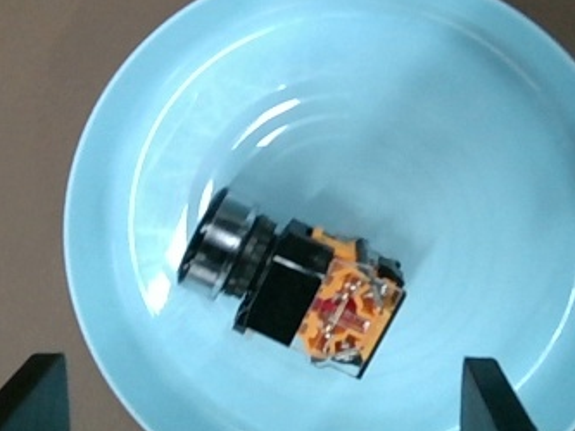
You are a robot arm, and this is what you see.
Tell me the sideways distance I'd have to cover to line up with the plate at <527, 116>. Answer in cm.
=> 8.1 cm to the right.
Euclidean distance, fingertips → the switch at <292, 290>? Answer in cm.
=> 4.3 cm.
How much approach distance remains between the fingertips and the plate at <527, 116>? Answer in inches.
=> 2.2 in.
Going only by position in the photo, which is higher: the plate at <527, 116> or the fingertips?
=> The plate at <527, 116>.
